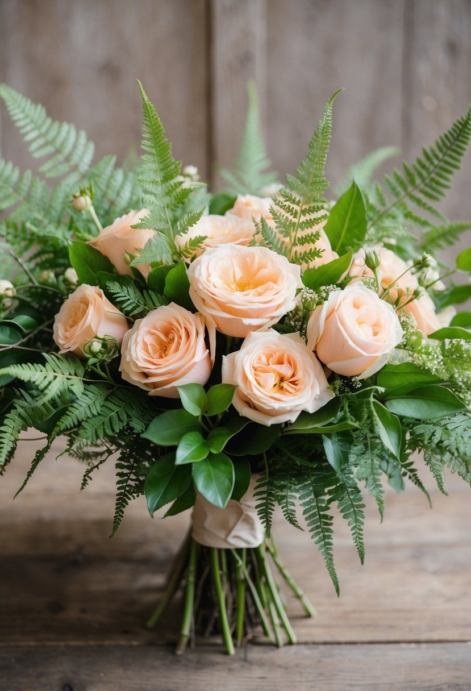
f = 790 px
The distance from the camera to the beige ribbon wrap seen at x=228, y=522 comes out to 23.7 in.
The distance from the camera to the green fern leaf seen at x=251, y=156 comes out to 28.4 in.
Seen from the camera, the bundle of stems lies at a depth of 25.9 in.
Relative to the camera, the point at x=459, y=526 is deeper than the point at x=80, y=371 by 9.9 in.
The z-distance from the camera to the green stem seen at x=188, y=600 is 25.4 in.
